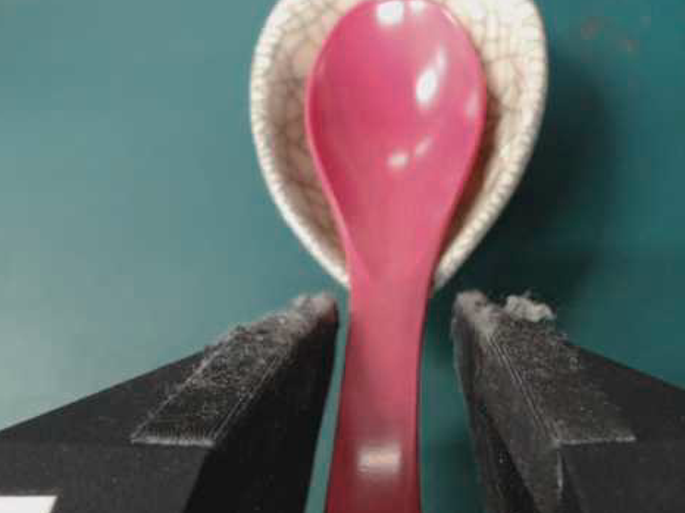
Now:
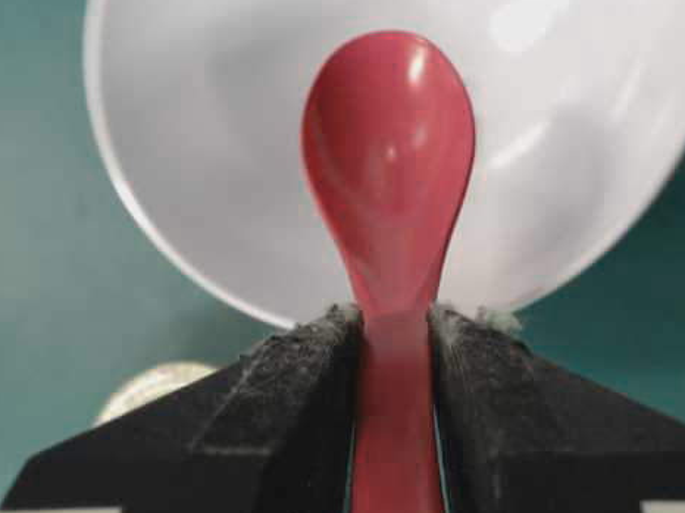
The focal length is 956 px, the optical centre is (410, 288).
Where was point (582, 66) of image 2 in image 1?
out of view
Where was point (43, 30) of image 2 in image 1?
out of view
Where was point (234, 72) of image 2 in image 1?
out of view
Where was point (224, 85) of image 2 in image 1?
out of view
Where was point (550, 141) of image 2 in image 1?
out of view
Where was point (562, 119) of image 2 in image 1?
out of view
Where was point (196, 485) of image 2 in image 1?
on the gripper
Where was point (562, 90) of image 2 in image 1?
out of view
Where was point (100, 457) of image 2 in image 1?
on the gripper
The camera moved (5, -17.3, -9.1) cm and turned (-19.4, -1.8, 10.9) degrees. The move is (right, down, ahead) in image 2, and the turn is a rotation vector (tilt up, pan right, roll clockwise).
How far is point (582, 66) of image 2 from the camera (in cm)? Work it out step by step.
Same point in image 1: out of view, so can't triangulate
Depth by eye: about 27.0 cm
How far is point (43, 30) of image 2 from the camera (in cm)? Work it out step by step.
Same point in image 1: out of view, so can't triangulate
Depth by eye: about 32.8 cm
